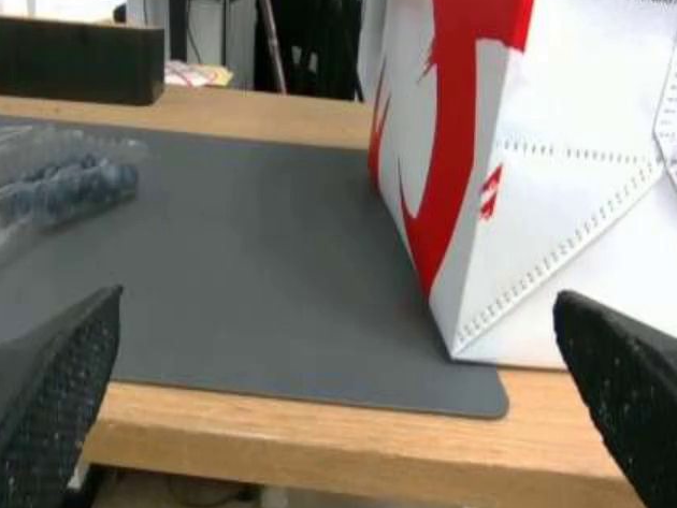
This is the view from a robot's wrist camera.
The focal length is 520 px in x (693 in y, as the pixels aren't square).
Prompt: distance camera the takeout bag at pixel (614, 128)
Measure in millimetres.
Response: It's roughly 264 millimetres from the lens.

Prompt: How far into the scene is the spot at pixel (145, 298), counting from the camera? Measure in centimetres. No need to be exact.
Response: The spot at pixel (145, 298) sits about 32 centimetres away.

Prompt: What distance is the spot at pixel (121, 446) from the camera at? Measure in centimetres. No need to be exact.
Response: Roughly 23 centimetres.

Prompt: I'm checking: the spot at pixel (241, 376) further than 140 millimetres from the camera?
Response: yes

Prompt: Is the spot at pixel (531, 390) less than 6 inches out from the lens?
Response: no

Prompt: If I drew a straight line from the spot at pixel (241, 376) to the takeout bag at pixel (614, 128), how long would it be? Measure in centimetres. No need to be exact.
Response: My estimate is 21 centimetres.

